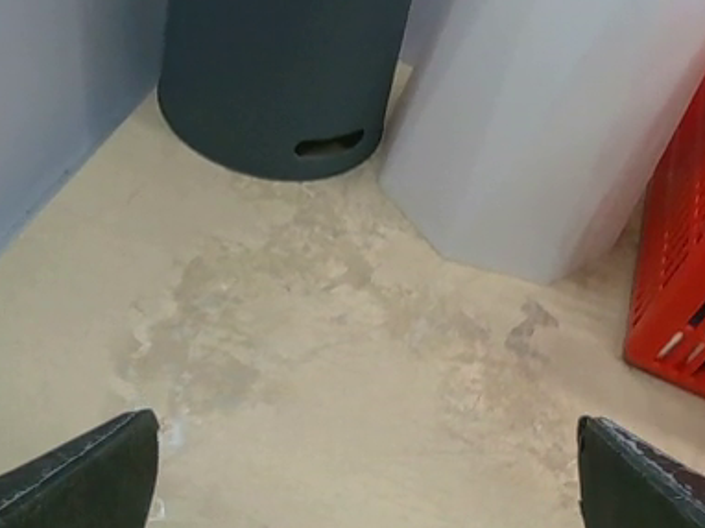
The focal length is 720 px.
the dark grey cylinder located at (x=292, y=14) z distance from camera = 47.9cm
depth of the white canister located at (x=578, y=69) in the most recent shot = 43.6cm
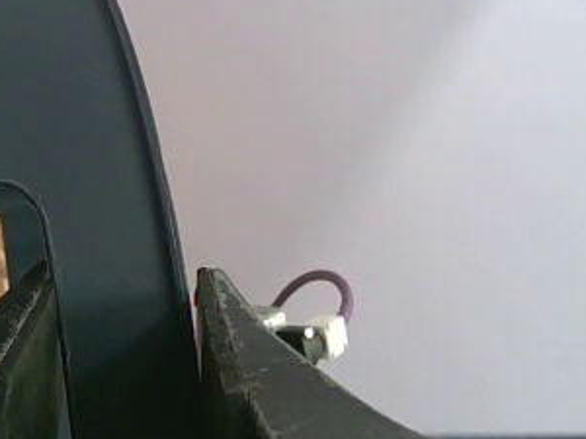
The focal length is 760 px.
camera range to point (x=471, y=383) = 88.4cm
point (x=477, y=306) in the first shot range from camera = 53.1cm
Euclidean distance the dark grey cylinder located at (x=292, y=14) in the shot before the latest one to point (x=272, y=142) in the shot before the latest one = 10.2cm
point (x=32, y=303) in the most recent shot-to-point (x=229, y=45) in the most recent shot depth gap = 77.2cm
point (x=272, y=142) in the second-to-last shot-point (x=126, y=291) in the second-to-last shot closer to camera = point (x=126, y=291) in the second-to-last shot
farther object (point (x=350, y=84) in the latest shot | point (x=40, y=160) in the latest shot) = point (x=350, y=84) in the latest shot
